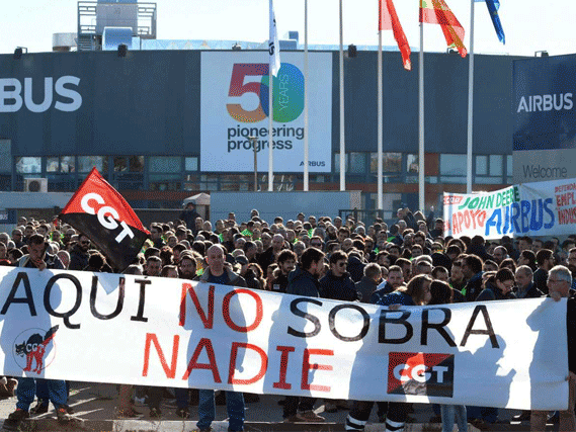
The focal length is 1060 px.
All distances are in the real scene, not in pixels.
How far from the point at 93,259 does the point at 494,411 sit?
4455 mm

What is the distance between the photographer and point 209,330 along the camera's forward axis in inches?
379

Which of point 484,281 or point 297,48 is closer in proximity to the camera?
point 484,281

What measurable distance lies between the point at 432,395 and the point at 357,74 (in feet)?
149

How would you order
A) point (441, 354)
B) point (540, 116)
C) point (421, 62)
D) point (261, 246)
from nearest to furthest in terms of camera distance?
1. point (441, 354)
2. point (261, 246)
3. point (540, 116)
4. point (421, 62)

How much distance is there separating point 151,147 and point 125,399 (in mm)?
43879

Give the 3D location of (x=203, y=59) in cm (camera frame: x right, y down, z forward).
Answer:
(-418, -780, 5283)

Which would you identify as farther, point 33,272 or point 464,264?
point 464,264

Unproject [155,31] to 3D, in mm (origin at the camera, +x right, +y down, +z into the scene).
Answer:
(-7696, -10695, 61604)

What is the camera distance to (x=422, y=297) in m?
9.27

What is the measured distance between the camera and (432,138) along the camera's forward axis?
53.6 metres

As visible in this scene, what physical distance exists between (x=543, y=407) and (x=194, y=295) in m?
3.20

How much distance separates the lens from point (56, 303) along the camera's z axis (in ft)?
31.8

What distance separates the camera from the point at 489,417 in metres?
10.6

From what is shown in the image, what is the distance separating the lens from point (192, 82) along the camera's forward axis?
174ft

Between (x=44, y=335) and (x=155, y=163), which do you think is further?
(x=155, y=163)

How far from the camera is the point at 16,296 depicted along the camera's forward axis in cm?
969

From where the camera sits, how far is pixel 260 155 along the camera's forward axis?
52.7 m

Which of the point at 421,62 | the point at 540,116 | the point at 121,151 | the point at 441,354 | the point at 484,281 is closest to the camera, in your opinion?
the point at 441,354

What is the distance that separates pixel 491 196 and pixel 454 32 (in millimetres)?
12681

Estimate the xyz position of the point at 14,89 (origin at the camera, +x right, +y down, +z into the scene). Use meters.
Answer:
(-14.18, -6.57, 54.87)

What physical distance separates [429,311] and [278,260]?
346 cm

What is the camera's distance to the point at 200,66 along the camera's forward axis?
52.9 metres
